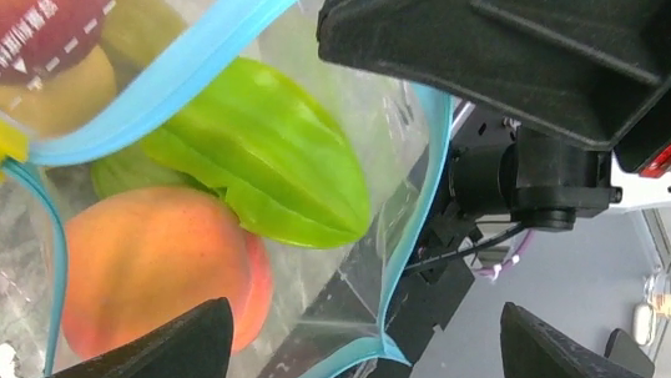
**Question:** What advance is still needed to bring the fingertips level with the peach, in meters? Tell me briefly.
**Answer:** Close to 0.025 metres.

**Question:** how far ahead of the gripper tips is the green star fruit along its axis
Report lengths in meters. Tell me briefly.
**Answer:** Roughly 0.067 metres.

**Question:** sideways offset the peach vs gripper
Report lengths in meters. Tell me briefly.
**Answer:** Roughly 0.071 metres left.

